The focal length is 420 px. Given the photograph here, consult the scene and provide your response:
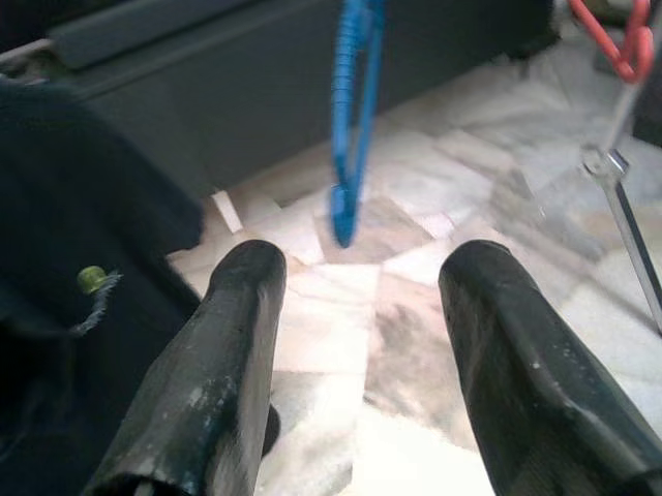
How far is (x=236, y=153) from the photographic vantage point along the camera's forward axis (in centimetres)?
99.2

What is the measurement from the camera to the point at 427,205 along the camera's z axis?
3.751 ft

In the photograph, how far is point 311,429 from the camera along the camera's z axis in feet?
2.579

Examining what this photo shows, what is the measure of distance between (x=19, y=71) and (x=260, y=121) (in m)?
0.533

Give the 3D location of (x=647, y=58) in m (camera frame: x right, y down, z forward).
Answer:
(0.211, -0.130, 0.275)

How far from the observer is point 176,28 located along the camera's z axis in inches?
36.11

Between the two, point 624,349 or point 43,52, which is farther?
point 43,52

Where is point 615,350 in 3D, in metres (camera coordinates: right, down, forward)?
(0.532, 0.185, 0.768)

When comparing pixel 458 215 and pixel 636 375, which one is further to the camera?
pixel 458 215

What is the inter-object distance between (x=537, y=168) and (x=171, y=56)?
972mm

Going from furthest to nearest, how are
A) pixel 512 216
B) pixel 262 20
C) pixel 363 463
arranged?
pixel 512 216 → pixel 262 20 → pixel 363 463

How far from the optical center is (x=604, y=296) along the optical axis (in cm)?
84.7

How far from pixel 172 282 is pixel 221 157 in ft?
2.023

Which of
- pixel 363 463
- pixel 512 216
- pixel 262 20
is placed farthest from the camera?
pixel 512 216

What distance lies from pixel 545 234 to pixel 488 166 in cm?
30.1

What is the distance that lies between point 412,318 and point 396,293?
0.077 meters

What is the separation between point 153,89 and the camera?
2.777 feet

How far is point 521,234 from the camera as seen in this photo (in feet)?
3.292

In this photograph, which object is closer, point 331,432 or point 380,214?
point 331,432

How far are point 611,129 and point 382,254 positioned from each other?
1.808 ft

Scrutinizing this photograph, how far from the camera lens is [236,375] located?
0.060 m

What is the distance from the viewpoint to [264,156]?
103.1 cm

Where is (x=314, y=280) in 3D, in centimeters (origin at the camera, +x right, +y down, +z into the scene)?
(-4.2, 7.2, 103.9)
